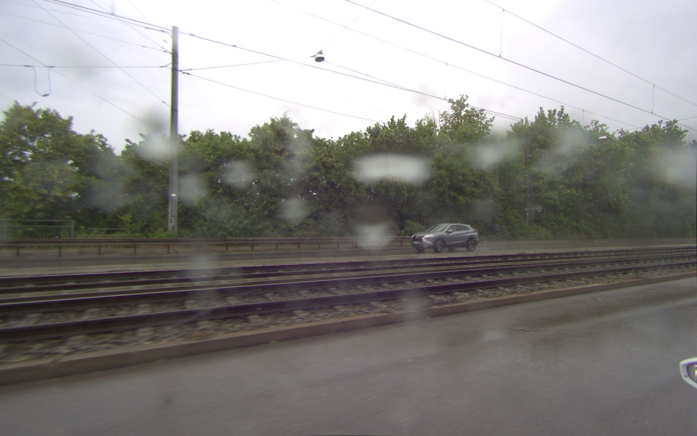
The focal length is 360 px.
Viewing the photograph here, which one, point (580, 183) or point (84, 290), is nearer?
point (84, 290)

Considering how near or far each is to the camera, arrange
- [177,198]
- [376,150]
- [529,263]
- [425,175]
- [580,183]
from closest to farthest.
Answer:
[529,263]
[177,198]
[425,175]
[376,150]
[580,183]

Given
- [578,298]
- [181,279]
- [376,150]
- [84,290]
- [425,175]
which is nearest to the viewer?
[84,290]

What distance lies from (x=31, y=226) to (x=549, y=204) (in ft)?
161

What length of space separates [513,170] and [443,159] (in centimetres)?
1224

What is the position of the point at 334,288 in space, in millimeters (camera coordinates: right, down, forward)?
(-348, 1382, 7563)

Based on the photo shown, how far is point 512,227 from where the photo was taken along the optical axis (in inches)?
1498

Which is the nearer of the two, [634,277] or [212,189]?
[634,277]

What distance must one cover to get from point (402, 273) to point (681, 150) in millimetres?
70574

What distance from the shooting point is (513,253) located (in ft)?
50.9

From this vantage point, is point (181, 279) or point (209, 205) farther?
point (209, 205)

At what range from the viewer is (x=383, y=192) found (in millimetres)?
29766

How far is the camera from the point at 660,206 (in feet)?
189

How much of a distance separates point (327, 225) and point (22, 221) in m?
16.4

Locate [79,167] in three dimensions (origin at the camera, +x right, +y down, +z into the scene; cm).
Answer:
(-1766, -333, 2325)

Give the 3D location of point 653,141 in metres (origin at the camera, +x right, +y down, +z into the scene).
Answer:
(48.52, -12.26, 57.33)

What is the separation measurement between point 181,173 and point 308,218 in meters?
8.55

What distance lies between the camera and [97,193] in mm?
20628

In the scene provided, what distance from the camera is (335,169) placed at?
26.6 meters

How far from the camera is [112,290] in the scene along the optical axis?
6.94 meters

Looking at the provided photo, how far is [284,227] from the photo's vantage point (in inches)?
925

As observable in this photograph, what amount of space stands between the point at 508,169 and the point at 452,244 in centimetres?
2174

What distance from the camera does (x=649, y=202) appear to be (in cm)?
5475
